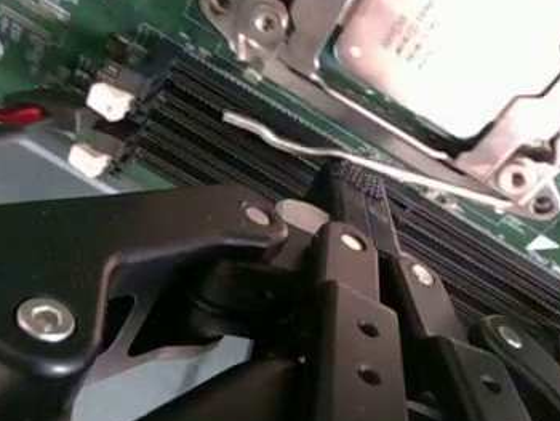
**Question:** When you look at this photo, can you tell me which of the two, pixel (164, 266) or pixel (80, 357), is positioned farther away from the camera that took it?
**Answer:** pixel (164, 266)

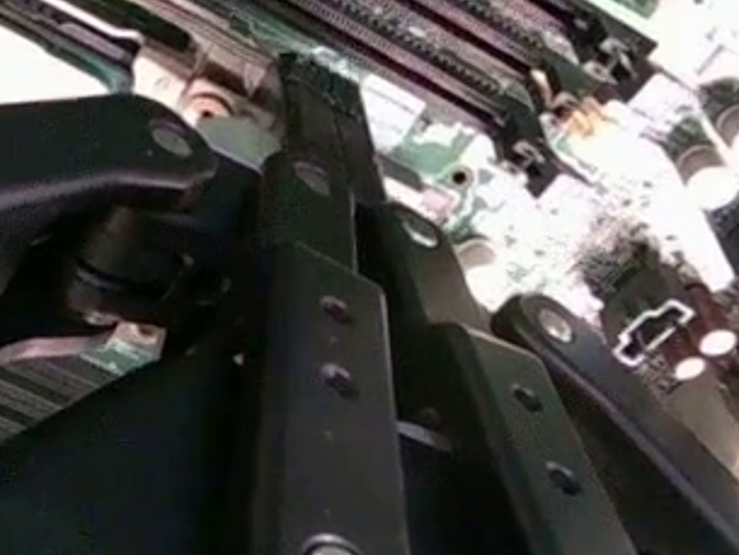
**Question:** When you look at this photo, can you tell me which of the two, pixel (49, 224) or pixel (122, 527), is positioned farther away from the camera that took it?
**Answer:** pixel (49, 224)

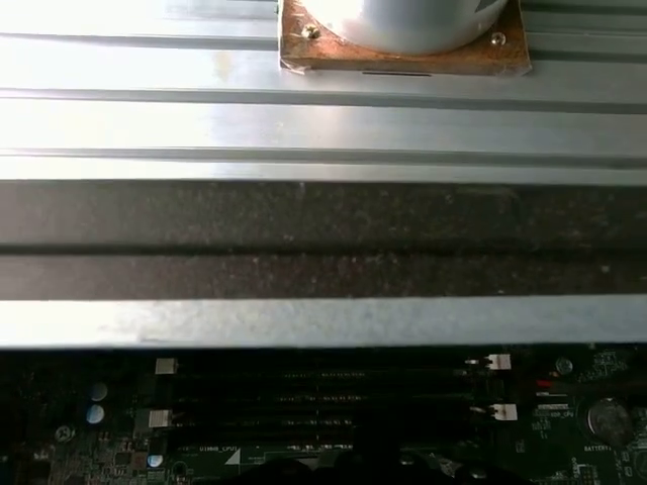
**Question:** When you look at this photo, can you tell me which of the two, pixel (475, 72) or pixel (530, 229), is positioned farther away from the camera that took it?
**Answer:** pixel (475, 72)

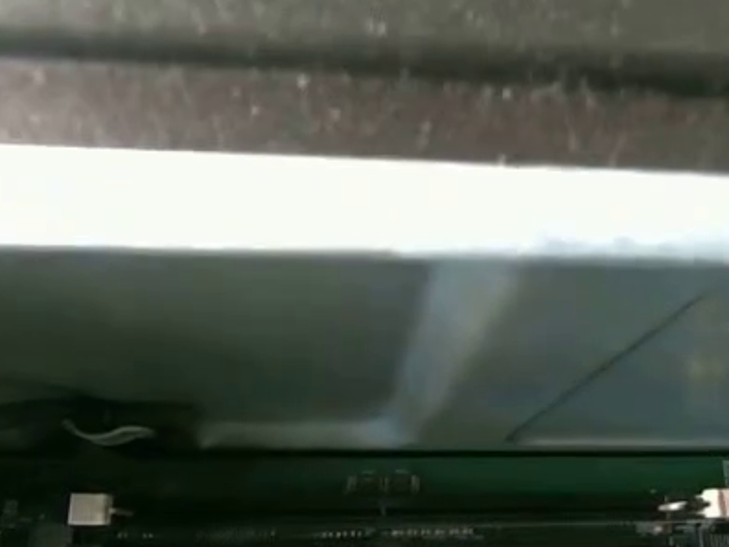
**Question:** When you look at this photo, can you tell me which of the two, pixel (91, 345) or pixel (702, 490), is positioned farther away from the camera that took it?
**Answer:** pixel (702, 490)

